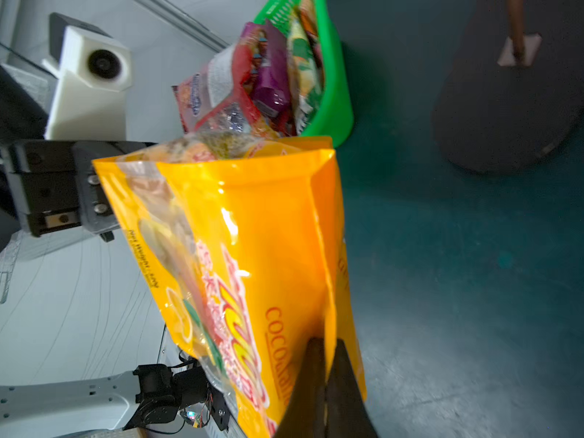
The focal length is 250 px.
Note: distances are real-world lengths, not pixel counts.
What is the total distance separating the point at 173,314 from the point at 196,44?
790 millimetres

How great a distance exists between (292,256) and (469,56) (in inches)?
12.06

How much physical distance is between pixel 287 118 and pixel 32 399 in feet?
1.650

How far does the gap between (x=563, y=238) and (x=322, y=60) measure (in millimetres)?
312

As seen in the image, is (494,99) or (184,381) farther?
(184,381)

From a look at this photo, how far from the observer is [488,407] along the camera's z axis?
207mm

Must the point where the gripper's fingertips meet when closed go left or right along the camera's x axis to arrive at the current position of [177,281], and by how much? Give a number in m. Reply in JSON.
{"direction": "left", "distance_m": 0.070}

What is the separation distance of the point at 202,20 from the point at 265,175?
2.505 ft

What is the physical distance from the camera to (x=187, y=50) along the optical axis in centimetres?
71.3

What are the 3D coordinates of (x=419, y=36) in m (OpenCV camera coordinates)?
(0.171, -0.228, 0.310)

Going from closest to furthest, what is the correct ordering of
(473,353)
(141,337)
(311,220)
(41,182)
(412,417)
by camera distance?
(311,220)
(41,182)
(473,353)
(412,417)
(141,337)

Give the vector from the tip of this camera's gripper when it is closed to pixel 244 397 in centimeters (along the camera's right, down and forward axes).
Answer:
(-3.0, 2.4, 1.6)

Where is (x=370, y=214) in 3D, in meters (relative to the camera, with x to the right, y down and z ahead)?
(0.108, -0.006, 0.324)

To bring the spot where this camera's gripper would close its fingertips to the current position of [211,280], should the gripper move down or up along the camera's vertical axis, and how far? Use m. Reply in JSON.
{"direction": "up", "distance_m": 0.027}

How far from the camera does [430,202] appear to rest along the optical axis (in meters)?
0.270

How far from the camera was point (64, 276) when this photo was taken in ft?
2.139

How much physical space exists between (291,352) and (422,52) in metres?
0.369

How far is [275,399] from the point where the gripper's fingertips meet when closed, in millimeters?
22

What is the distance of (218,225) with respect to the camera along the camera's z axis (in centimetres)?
8.2

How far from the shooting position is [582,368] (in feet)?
0.556

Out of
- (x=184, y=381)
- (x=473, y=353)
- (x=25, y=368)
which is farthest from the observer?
(x=25, y=368)

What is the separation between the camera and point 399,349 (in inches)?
10.64

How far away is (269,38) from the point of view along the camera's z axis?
37.8cm

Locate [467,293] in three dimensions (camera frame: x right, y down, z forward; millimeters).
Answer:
(177, 70, 231)

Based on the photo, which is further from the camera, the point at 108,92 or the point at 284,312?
the point at 108,92

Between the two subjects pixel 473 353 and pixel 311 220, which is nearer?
pixel 311 220

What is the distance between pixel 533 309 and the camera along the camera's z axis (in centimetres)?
19.4
